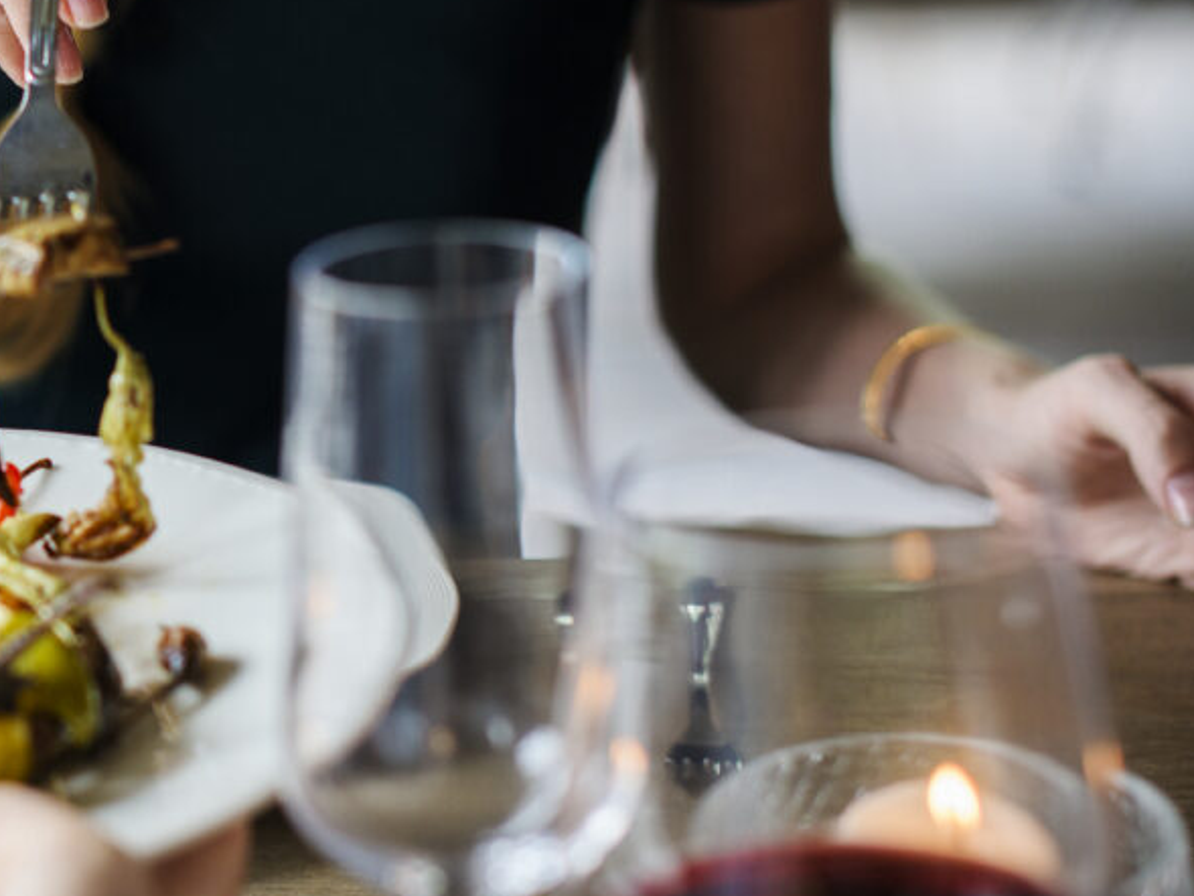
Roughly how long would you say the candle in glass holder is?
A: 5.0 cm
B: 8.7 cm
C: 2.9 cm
A
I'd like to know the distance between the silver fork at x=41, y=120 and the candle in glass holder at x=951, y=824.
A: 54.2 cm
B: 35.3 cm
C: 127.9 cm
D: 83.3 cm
B
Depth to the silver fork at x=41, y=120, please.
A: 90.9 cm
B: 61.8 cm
A
